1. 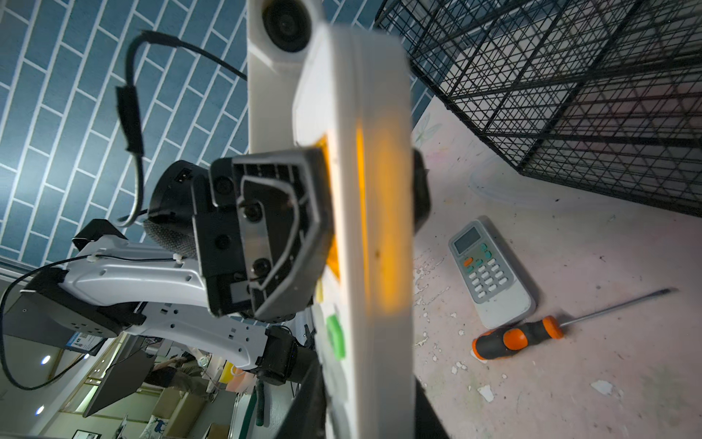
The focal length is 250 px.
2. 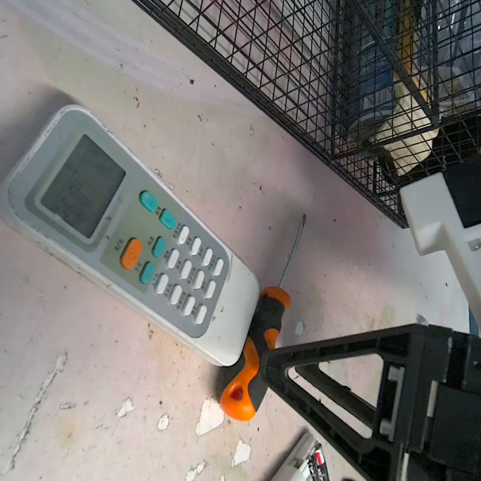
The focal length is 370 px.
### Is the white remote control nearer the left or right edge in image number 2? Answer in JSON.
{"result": "left"}

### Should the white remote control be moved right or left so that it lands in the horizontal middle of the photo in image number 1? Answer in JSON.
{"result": "left"}

